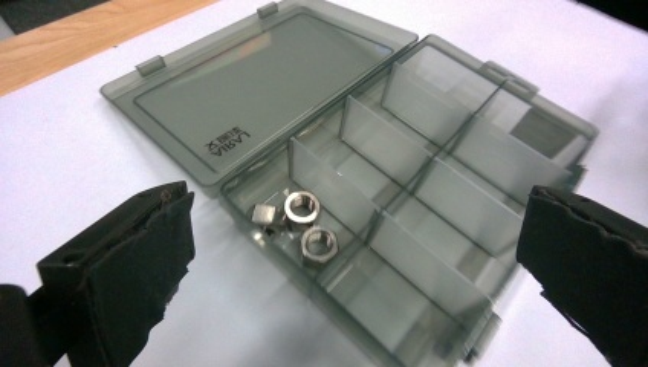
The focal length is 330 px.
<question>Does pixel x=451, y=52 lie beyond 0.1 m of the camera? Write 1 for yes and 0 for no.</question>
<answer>1</answer>
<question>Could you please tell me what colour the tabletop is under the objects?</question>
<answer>The surface is mostly white.</answer>
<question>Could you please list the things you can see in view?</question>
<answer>I can see an open plastic compartment box, a few metal nuts and two dark gripper fingers on a white surface.</answer>
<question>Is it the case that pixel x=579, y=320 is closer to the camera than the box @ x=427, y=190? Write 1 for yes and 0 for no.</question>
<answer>1</answer>
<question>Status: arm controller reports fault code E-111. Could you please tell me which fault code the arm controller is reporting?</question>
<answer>Fault code E-111.</answer>
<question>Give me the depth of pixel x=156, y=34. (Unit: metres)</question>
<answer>About 0.284 m.</answer>
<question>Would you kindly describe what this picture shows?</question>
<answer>The picture shows a gripper's view of an open, translucent divided case with a few metal nuts gathered in one compartment.</answer>
